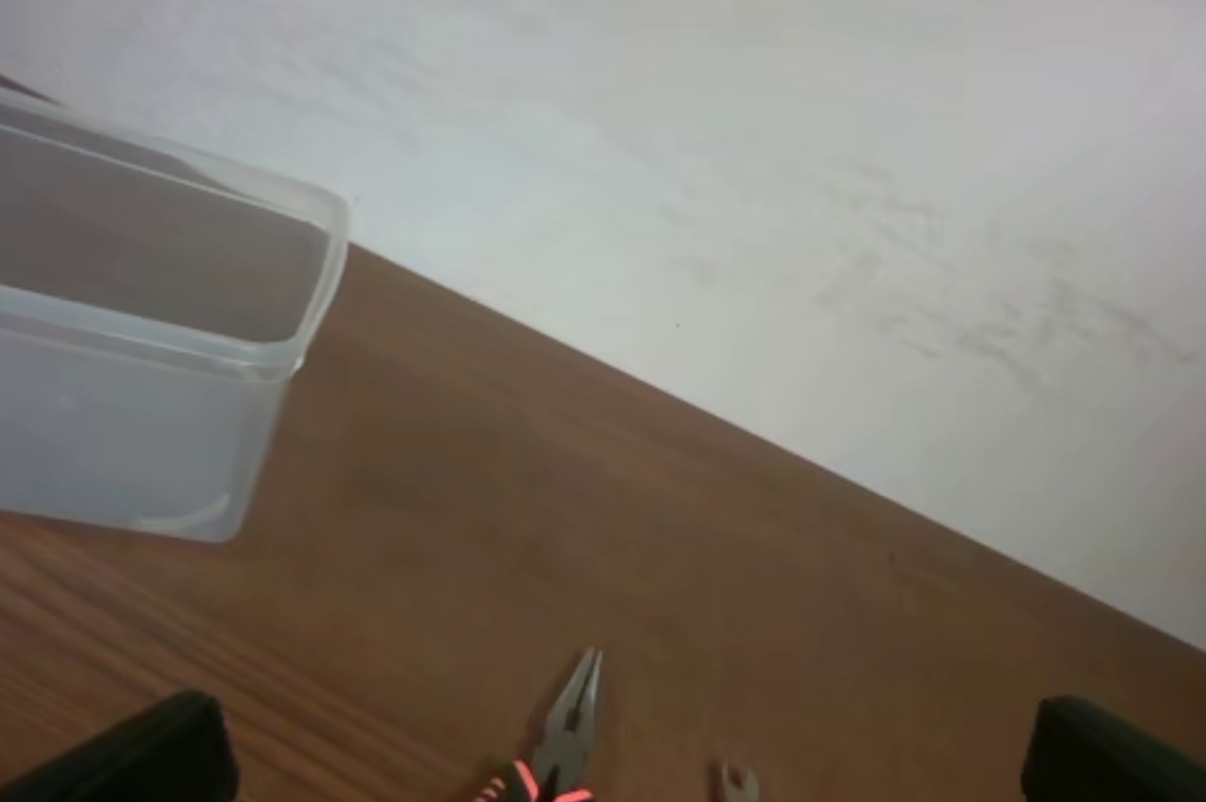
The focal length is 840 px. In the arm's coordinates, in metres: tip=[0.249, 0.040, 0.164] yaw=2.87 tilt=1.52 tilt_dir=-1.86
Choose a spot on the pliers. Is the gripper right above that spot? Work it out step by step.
Pliers: at (536, 782)
Where the gripper would land: below the picture
Offset right in the picture ≈ 0.031 m
Offset up in the picture ≈ 0.128 m
Picture right, in the arm's axes = (cos(yaw), sin(yaw)) = (cos(2.87), sin(2.87)) = (-0.963, 0.268)
Picture up, in the arm's axes = (-sin(yaw), cos(yaw)) = (-0.268, -0.963)
Move = offset right × picture right + offset up × picture up = 0.031 × (-0.963, 0.268) + 0.128 × (-0.268, -0.963) = (-0.064, -0.115) m
New position = tip + move = (0.249, 0.040) + (-0.064, -0.115) = (0.185, -0.075) m
Distance to move = √((-0.064)² + (-0.115)²) = 0.132 m
Lined up (within 0.02 m)? 0.132 ≥ 0.02, so no
